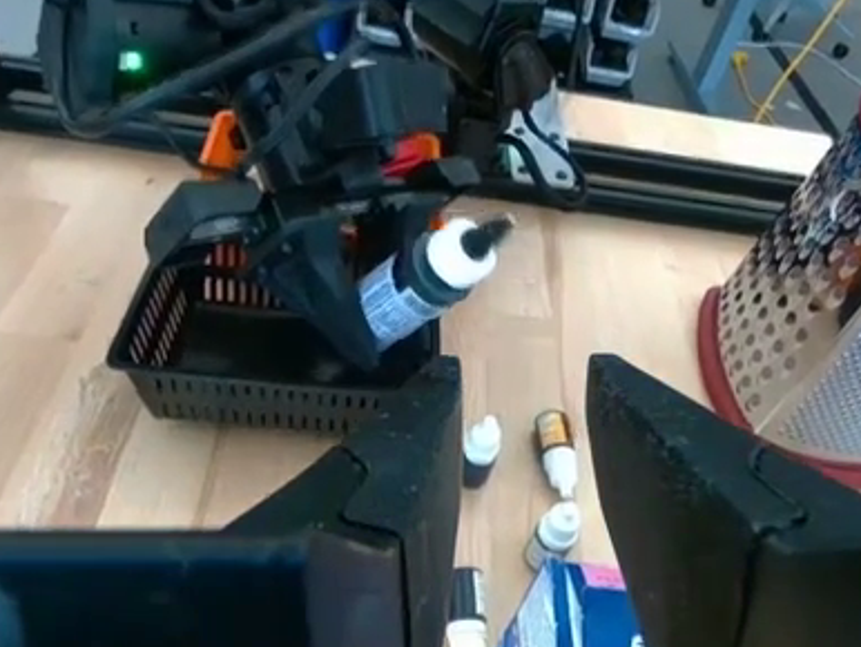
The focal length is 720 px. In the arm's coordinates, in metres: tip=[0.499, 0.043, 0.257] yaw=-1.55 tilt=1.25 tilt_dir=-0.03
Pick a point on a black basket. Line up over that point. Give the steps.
Black basket: at (217, 338)
Going straight down, the gripper lands: below the picture
Offset right in the picture: about -0.112 m
Offset up in the picture: about 0.226 m
Picture right, in the arm's axes = (cos(yaw), sin(yaw)) = (cos(-1.55), sin(-1.55)) = (0.021, -1.000)
Picture up, in the arm's axes = (-sin(yaw), cos(yaw)) = (1.000, 0.021)
Move = offset right * picture right + offset up * picture up = -0.112 * (0.021, -1.000) + 0.226 * (1.000, 0.021) = (0.224, 0.117) m
Target = tip + move = (0.499, 0.043) + (0.224, 0.117) = (0.723, 0.160) m
Length of the move = sqrt(0.224^2 + 0.117^2) = 0.253 m
Already lined up (within 0.02 m)? 0.253 >= 0.02, so no
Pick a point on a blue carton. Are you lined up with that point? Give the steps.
Blue carton: at (578, 603)
Going straight down, the gripper lands: below the picture
Offset right in the picture: about 0.049 m
Offset up in the picture: about 0.031 m
Picture right, in the arm's axes = (cos(yaw), sin(yaw)) = (cos(-1.55), sin(-1.55)) = (0.021, -1.000)
Picture up, in the arm's axes = (-sin(yaw), cos(yaw)) = (1.000, 0.021)
Move = offset right * picture right + offset up * picture up = 0.049 * (0.021, -1.000) + 0.031 * (1.000, 0.021) = (0.032, -0.048) m
Target = tip + move = (0.499, 0.043) + (0.032, -0.048) = (0.531, -0.005) m
Length of the move = sqrt(0.032^2 + (-0.048)^2) = 0.058 m
Lined up (within 0.02 m)? 0.058 >= 0.02, so no
